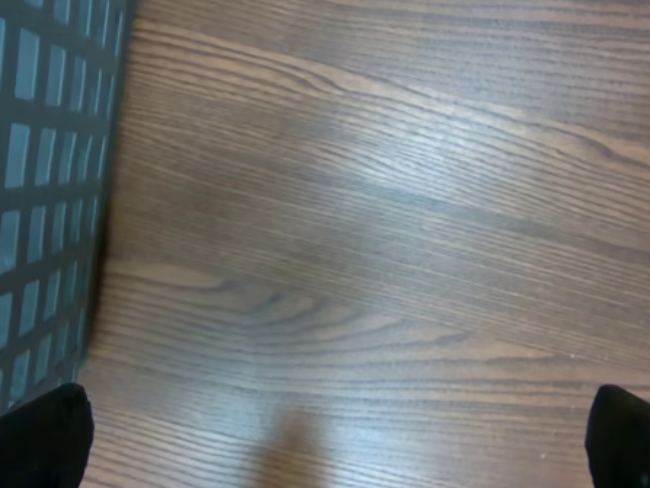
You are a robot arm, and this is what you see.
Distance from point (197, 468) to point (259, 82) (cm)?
29.7
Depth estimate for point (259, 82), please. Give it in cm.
32.6
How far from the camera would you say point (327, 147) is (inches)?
13.1
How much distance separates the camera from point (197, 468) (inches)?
14.7
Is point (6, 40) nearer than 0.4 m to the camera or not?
Yes.
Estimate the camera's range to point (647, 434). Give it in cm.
7.3
